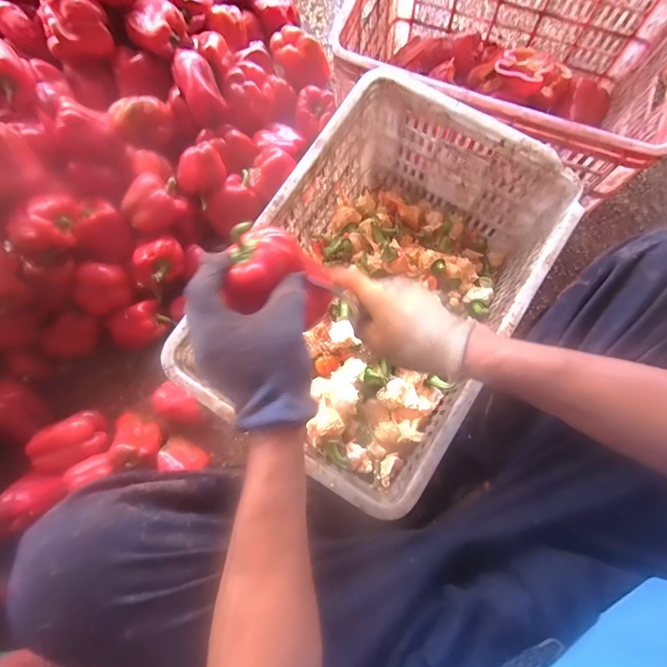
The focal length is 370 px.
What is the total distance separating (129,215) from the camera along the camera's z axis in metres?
0.643

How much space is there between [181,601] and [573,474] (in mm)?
367

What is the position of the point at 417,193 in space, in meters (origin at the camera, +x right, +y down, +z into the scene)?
(0.163, -0.270, 0.713)

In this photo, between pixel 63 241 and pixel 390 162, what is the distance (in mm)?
562

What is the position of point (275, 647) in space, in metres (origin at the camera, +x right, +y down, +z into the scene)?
(-0.040, 0.221, 0.260)

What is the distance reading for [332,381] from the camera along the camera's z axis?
0.518 metres

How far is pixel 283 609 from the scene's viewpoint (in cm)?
26.9

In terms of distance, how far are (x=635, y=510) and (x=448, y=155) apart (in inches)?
21.29

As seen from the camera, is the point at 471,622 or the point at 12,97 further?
the point at 12,97

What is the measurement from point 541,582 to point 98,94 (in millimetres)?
1003

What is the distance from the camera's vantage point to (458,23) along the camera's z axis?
0.703 meters

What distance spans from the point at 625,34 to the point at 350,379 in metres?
0.722

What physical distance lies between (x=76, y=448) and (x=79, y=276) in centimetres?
30.6

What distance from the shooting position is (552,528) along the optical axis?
0.349 metres

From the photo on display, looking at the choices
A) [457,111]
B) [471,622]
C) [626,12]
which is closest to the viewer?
[471,622]

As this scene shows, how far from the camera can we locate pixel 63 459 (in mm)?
671

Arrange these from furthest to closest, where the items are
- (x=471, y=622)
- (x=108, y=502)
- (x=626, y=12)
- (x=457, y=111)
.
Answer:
(x=626, y=12), (x=457, y=111), (x=471, y=622), (x=108, y=502)

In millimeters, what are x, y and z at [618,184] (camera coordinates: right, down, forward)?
(431, -224, 551)

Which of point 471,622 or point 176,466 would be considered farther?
point 176,466

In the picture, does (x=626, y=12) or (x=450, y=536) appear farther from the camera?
(x=626, y=12)

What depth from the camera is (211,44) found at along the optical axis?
0.712 metres

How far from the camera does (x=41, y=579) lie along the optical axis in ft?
0.860

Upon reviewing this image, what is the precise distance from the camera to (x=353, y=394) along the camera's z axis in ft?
1.660
